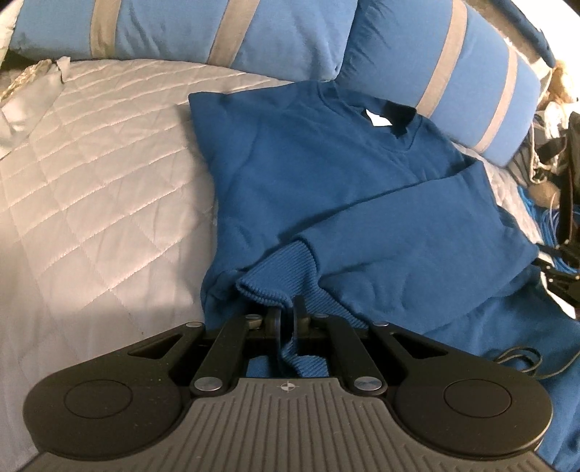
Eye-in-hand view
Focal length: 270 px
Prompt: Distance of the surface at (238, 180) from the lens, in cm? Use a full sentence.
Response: From the lens, the surface at (238, 180) is about 19.3cm away.

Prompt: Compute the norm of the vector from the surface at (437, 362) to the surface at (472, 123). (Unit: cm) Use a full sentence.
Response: The Euclidean distance from the surface at (437, 362) to the surface at (472, 123) measures 61.6cm.

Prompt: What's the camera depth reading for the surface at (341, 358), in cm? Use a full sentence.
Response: The surface at (341, 358) has a depth from the camera of 7.2cm.

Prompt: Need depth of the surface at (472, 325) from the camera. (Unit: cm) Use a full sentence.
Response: Along the camera's viewing axis, the surface at (472, 325) is 19.8cm out.

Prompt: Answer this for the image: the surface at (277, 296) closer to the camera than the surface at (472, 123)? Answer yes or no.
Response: yes

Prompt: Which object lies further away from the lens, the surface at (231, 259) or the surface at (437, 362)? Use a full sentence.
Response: Seen from the camera, of the surface at (231, 259) and the surface at (437, 362) the further one is the surface at (231, 259).

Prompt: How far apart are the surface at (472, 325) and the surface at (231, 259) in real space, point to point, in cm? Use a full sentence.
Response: Going straight from the surface at (472, 325) to the surface at (231, 259) covers 22.0cm.

